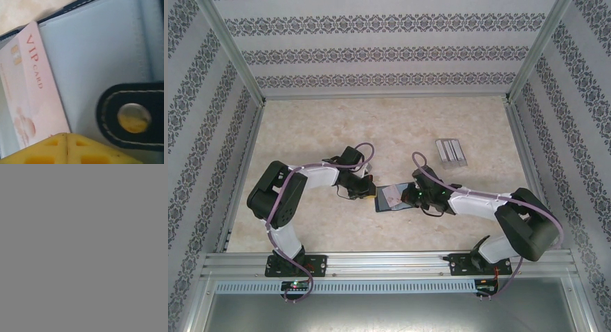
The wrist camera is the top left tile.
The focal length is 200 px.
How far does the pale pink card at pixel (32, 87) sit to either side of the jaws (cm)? left 2.2cm
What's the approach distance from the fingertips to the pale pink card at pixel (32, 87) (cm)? 3.6cm
